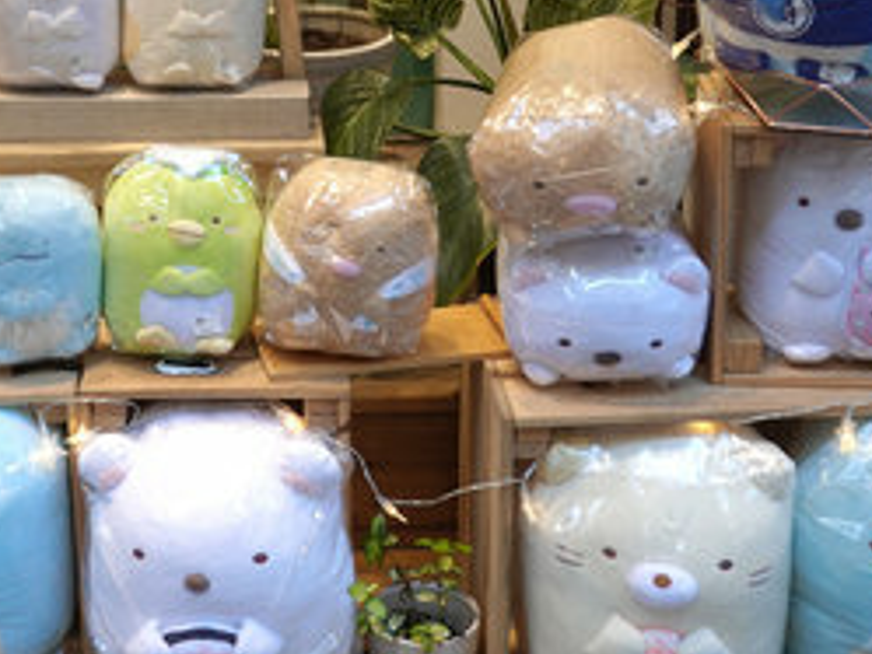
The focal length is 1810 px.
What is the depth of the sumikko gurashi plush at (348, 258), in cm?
158.2
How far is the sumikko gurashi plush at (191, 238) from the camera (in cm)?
175.7
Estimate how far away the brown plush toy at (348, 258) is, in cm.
158.2
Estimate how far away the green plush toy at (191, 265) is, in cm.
175.7
